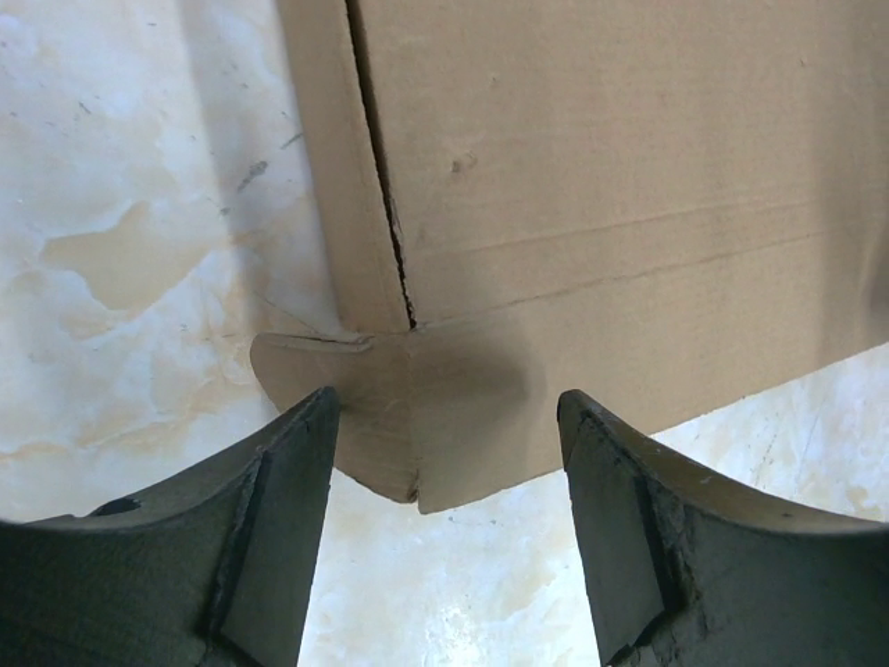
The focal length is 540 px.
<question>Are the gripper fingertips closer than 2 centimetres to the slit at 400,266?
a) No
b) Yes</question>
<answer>a</answer>
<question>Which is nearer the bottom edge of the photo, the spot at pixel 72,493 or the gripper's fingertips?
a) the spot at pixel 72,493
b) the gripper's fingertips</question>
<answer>a</answer>
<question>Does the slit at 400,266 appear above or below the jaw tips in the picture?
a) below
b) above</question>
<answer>b</answer>
